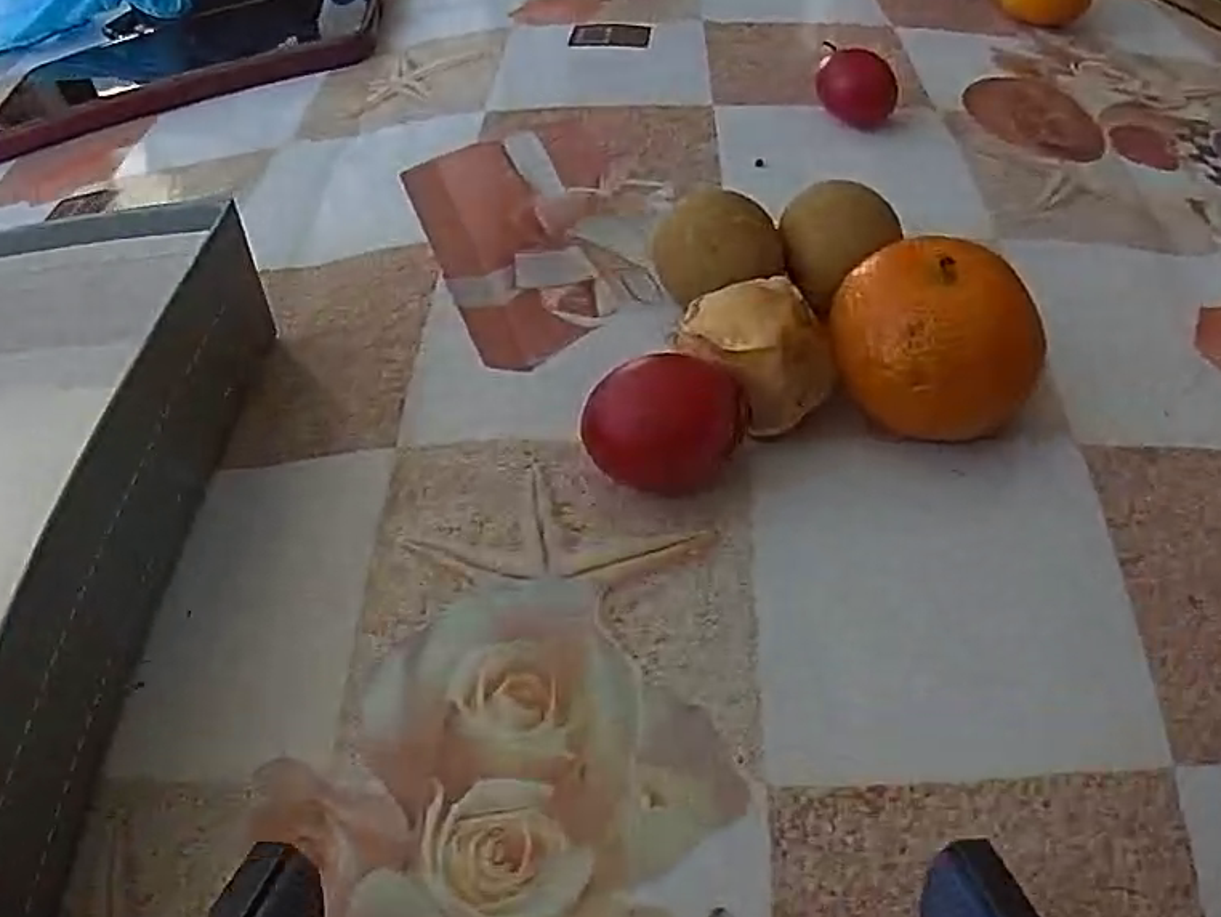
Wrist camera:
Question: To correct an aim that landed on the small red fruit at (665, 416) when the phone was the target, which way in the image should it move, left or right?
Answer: left

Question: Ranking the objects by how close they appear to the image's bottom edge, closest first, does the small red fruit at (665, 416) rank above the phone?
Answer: yes

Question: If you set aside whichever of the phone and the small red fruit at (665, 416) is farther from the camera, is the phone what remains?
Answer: no

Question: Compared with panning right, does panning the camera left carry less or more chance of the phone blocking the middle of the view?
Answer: more

